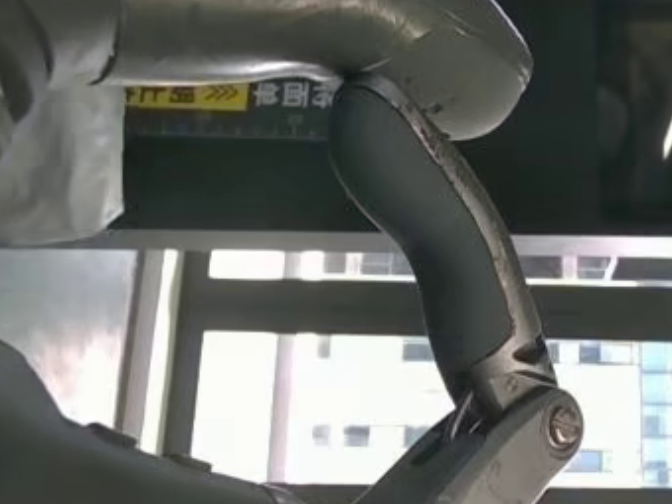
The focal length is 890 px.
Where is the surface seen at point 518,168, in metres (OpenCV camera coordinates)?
(0.090, -0.041, 0.431)

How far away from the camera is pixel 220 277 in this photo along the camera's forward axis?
2.67 metres

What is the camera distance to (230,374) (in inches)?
104.13

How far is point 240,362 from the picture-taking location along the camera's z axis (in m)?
2.66

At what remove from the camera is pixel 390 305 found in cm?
255.6

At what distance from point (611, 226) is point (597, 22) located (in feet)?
0.36

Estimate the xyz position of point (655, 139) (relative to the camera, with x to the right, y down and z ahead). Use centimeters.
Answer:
(15.7, -5.7, 42.2)

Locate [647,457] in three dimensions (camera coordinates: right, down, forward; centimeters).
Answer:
(93.2, 62.0, 252.2)

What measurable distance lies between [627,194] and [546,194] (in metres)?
0.04

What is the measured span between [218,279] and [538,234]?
90.42 inches

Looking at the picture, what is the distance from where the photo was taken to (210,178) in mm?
459

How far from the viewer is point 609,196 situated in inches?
16.48

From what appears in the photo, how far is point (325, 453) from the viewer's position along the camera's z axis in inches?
105.90

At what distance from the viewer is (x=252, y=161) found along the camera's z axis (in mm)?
457

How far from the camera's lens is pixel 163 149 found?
1.531 ft
